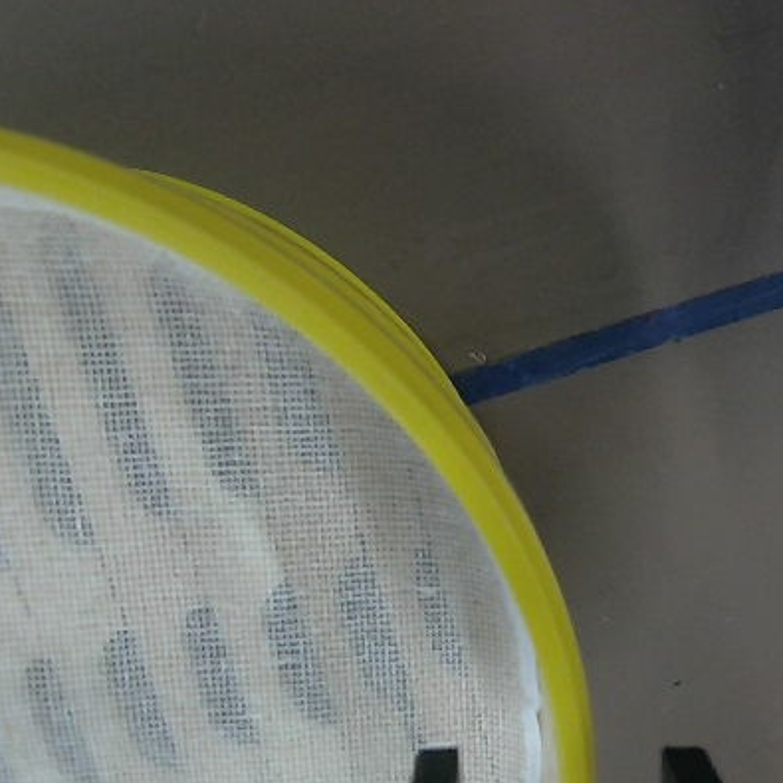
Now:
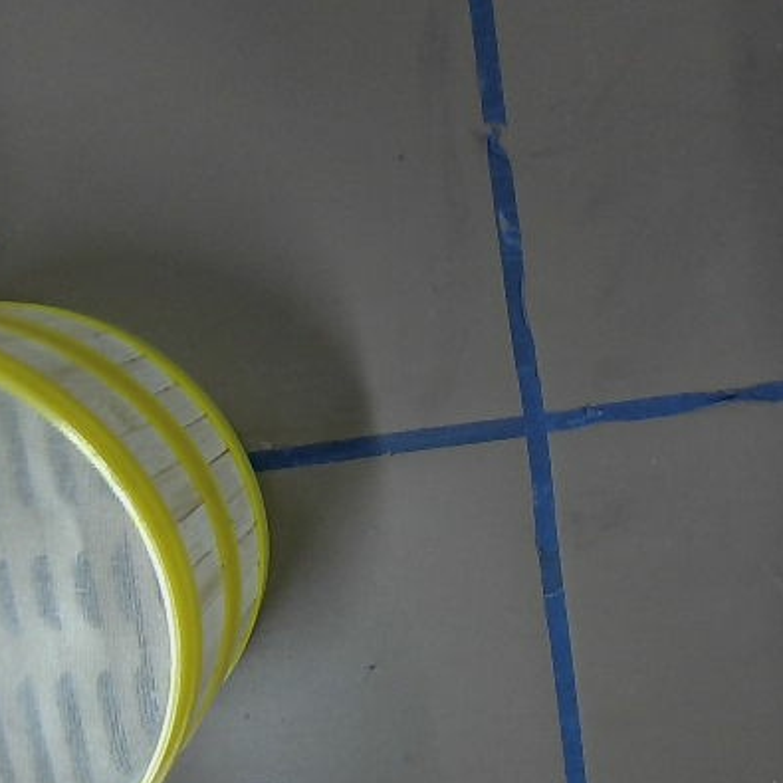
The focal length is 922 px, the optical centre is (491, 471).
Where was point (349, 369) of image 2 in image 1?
[598, 209]
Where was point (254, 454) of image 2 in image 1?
[460, 377]
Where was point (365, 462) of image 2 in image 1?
[638, 360]
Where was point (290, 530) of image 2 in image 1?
[529, 492]
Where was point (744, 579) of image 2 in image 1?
out of view
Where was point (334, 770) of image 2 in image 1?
out of view
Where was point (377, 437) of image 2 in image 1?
[652, 315]
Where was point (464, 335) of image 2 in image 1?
[777, 123]
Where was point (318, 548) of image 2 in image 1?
[575, 513]
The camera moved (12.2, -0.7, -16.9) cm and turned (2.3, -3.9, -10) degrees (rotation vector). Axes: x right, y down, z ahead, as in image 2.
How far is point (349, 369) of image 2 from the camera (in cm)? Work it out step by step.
Match in image 1: (598, 209)
Lens distortion: small
With the camera's turn undone = (598, 209) rotated by (-2.3, 3.9, 10) degrees = (701, 274)
Parallax in x = 701 − 349 = 352 px
Pixels from centre = 701 − 491 = 210 px
Depth = (focal length × move right − pixels from centre × move ahead) ÷ parallax = (922 × 12.2 − 210 × (-16.9)) ÷ 352 = (11248.4 − (-3549)) ÷ 352 = 14797.4 ÷ 352 = 42.0 cm
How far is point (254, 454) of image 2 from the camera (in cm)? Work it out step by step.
Match in image 1: (460, 377)
Lens distortion: small
With the camera's turn undone = (460, 377) rotated by (-2.3, 3.9, 10) degrees = (536, 416)
Parallax in x = 536 − 254 = 282 px
Pixels from centre = 536 − 491 = 45 px
Depth = (focal length × move right − pixels from centre × move ahead) ÷ parallax = (922 × 12.2 − 45 × (-16.9)) ÷ 282 = (11248.4 − (-760.5)) ÷ 282 = 12008.9 ÷ 282 = 42.6 cm
